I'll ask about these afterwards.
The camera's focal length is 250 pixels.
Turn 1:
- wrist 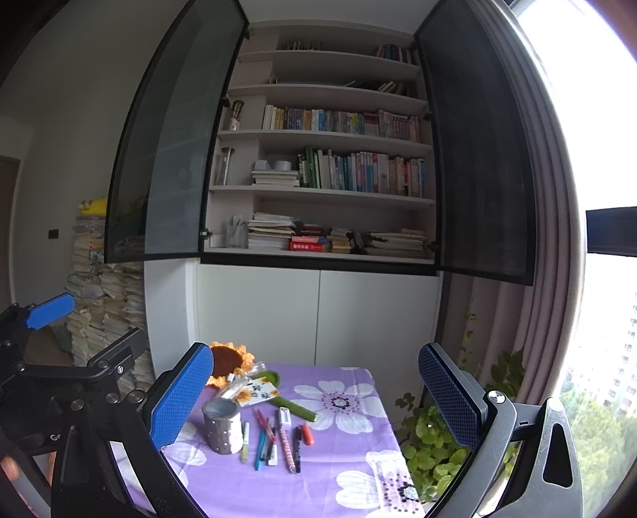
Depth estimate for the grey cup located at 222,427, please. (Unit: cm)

The grey cup located at 222,427 sits about 33.9 centimeters away.

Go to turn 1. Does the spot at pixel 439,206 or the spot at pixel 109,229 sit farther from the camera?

Farther: the spot at pixel 439,206

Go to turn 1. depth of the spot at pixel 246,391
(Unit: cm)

The depth is 53.8 centimeters.

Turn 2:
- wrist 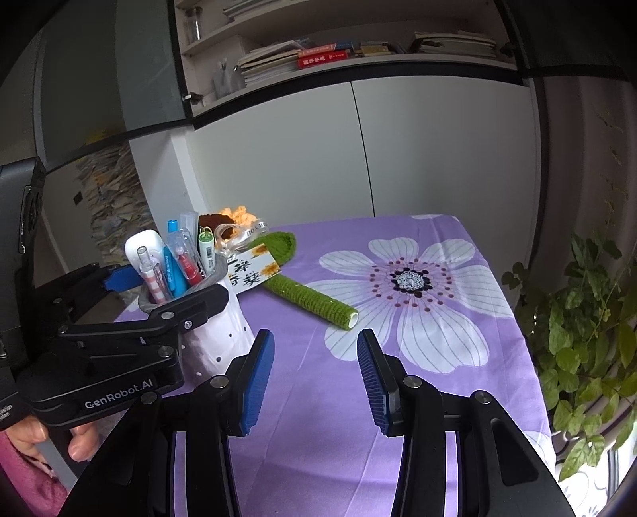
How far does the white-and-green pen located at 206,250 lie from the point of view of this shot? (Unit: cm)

14.1 centimeters, roughly.

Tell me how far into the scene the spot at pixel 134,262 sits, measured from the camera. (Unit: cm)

Roughly 11.2 centimeters from the viewpoint.

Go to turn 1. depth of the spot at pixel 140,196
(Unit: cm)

Its depth is about 55.1 centimeters.

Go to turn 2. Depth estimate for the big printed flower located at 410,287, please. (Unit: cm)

Depth: 26.2 centimeters.

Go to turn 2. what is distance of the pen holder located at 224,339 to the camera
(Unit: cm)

Somewhere near 15.5 centimeters.

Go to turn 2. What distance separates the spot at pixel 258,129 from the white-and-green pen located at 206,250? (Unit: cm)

The distance is about 58.6 centimeters.

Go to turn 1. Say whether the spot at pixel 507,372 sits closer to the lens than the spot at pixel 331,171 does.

yes

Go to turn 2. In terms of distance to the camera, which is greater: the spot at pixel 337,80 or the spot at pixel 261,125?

The spot at pixel 261,125 sits farther back.

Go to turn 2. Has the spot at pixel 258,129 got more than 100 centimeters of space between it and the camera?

no

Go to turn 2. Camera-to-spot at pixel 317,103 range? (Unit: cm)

About 51.3 centimeters.

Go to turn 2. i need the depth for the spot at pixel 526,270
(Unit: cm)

About 41.1 centimeters from the camera.

